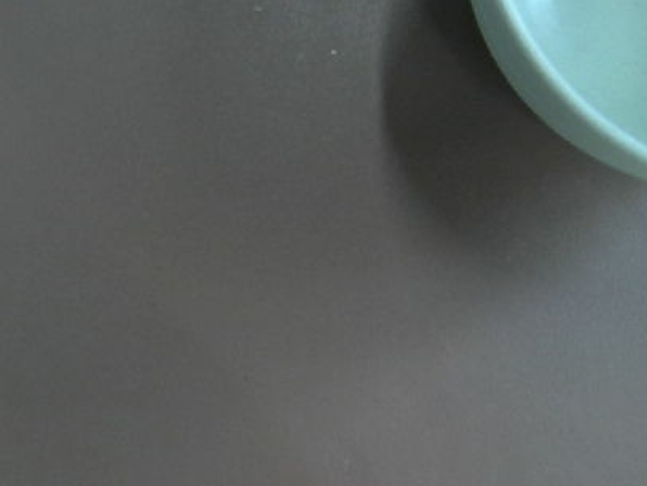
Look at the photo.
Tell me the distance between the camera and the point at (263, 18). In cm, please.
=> It's 21.0 cm away.
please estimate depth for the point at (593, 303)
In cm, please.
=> Approximately 21.7 cm.
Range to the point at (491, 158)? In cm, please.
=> 21.6 cm from the camera.
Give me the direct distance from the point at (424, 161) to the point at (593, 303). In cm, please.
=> 6.2 cm
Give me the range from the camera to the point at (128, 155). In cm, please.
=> Roughly 20.4 cm from the viewpoint.
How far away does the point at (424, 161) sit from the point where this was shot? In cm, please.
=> About 21.3 cm from the camera.
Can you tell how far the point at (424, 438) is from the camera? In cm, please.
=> The depth is 21.0 cm.
